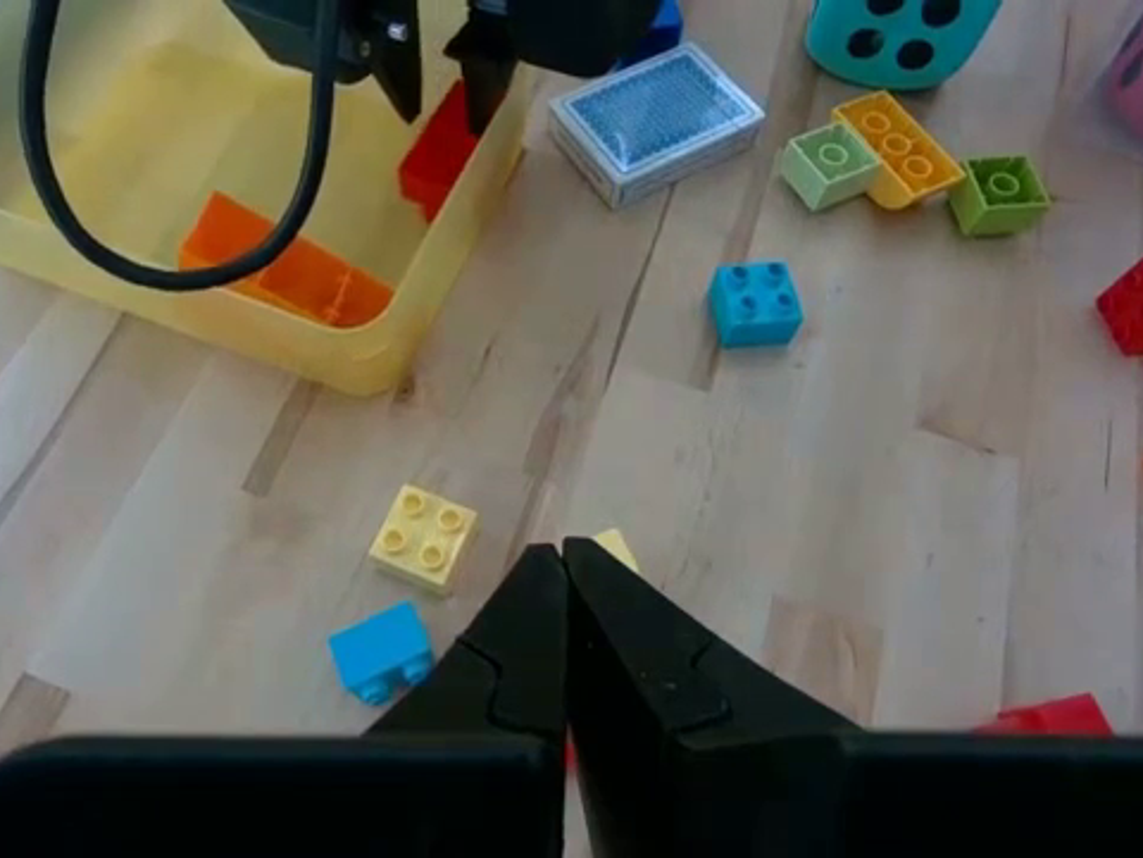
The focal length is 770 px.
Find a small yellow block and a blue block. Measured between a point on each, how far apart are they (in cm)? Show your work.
Small yellow block: at (425, 535), depth: about 29.5 cm
Blue block: at (382, 654), depth: about 26.4 cm
Offset in the image plane: about 3.9 cm
Depth offset = 29.5 - 26.4 = 3.1 cm
Distance = sqrt(offset in the image plane^2 + depth offset^2) = sqrt(3.9^2 + 3.1^2) = 5.0 cm
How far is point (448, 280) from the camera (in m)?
0.36
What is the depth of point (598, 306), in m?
0.36
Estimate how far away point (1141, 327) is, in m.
0.33
